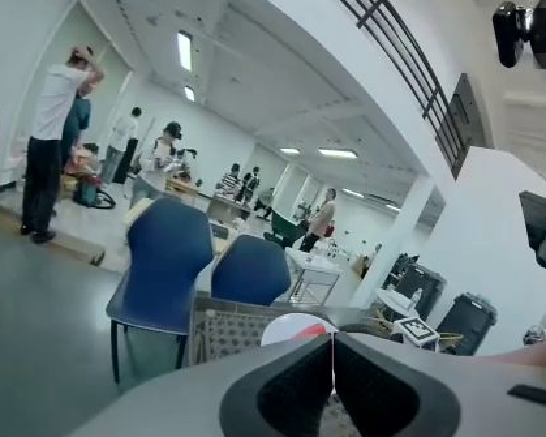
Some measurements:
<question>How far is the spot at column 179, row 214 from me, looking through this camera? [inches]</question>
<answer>42.5 inches, roughly.</answer>
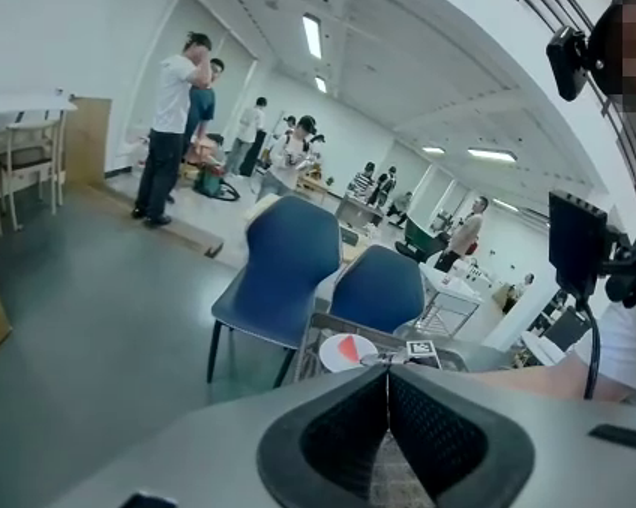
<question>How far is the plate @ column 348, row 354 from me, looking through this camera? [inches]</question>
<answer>22.6 inches, roughly.</answer>
